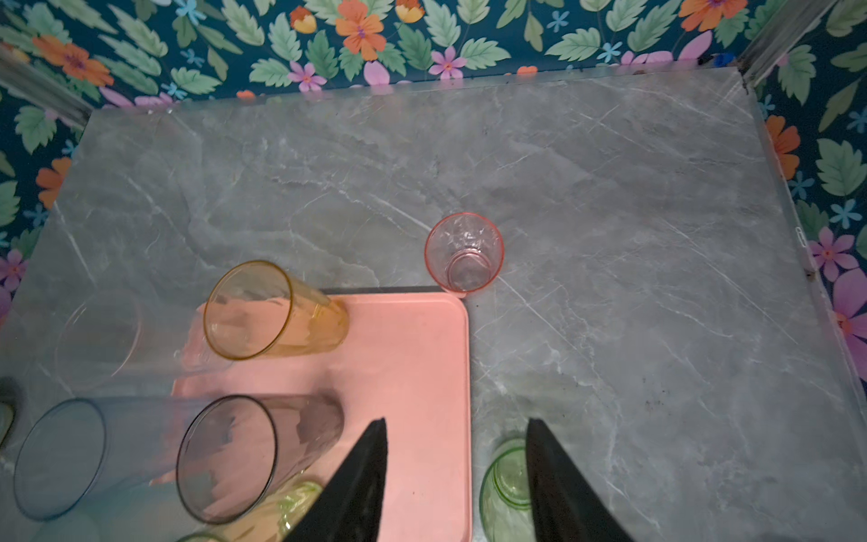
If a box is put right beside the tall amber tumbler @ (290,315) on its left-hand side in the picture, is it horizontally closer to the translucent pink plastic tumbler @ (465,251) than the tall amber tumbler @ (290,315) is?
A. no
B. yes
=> A
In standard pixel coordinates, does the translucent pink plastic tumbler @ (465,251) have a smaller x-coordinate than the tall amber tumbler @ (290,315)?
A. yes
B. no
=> B
